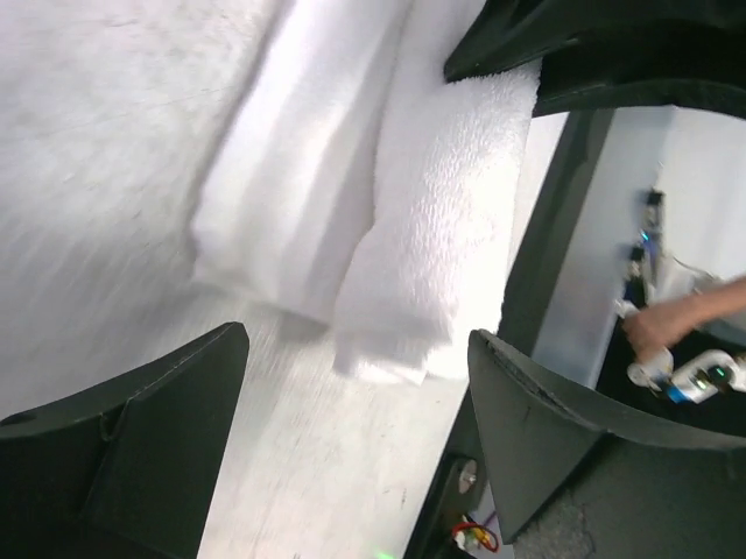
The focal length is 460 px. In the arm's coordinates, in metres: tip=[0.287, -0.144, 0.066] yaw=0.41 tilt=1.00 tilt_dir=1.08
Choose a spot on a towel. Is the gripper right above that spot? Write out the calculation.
Towel: at (426, 278)
Going straight down, the gripper lands at: (252, 298)
Error right in the image ~ 0.032 m
Error up in the image ~ 0.013 m
Image right, in the arm's axes = (cos(yaw), sin(yaw)) = (cos(0.41), sin(0.41)) = (0.917, 0.399)
Image up, in the arm's axes = (-sin(yaw), cos(yaw)) = (-0.399, 0.917)
Move = error right * image right + error up * image up = 0.032 * (0.917, 0.399) + 0.013 * (-0.399, 0.917) = (0.024, 0.025) m
Target = tip + move = (0.287, -0.144) + (0.024, 0.025) = (0.311, -0.119) m
Distance to move = sqrt(0.024**2 + 0.025**2) = 0.035 m
Lined up (within 0.02 m)? 0.035 >= 0.02, so no
